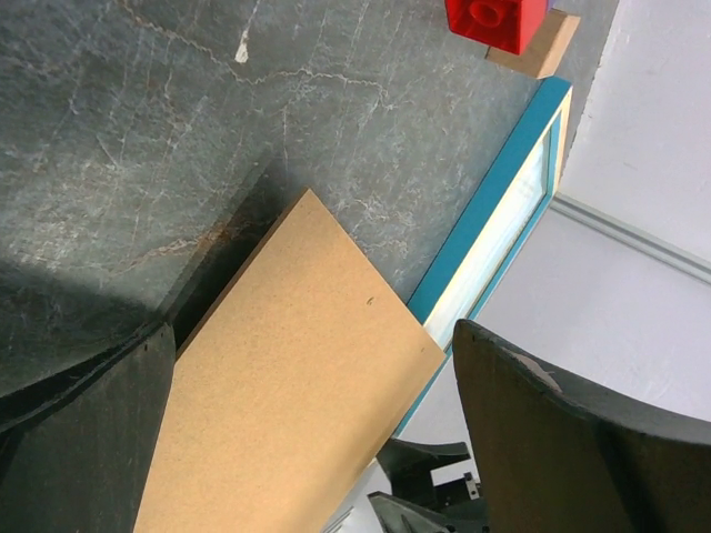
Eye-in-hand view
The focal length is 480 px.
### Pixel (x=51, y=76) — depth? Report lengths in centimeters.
It's about 8.3 cm away.

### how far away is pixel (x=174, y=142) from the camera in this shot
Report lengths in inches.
That's 4.5 in.

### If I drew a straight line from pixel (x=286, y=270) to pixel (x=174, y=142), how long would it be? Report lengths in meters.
Around 0.073 m.

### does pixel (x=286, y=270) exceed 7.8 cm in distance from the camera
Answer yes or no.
Yes.

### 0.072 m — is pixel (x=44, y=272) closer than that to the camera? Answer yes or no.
No.

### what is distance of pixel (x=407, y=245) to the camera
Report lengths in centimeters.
It's roughly 31.6 cm from the lens.

